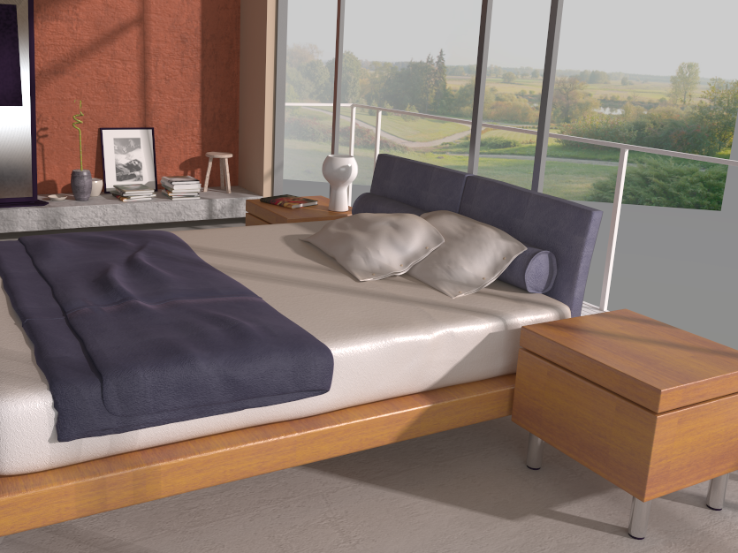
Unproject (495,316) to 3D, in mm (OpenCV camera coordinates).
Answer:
(485, 154, 3040)

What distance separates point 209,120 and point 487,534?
5260mm

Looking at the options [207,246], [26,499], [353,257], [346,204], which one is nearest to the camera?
[26,499]

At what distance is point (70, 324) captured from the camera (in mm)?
2640

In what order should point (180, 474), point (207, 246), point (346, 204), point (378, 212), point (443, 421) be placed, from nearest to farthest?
point (180, 474), point (443, 421), point (207, 246), point (378, 212), point (346, 204)

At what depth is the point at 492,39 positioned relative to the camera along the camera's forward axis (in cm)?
2226

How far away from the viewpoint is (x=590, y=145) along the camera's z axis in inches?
892

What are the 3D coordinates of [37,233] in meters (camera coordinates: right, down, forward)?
(-2.68, -0.35, 6.23)

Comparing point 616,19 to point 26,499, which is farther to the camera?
point 616,19

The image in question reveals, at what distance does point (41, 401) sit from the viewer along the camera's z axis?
2180mm

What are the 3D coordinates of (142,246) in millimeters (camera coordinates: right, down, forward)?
(-1055, -138, 3615)

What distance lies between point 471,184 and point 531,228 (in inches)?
19.2

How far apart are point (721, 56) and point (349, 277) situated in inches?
844

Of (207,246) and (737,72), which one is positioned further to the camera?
(737,72)

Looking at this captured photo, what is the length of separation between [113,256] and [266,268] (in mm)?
674

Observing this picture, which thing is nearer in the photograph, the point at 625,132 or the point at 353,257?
the point at 353,257

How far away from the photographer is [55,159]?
252 inches

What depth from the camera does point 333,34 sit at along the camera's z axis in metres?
22.8

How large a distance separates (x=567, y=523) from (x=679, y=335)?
81 centimetres

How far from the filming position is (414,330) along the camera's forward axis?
2837 millimetres

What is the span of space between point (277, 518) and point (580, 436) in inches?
42.1

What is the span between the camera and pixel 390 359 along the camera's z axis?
2.78 metres

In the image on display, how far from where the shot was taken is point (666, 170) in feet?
74.0
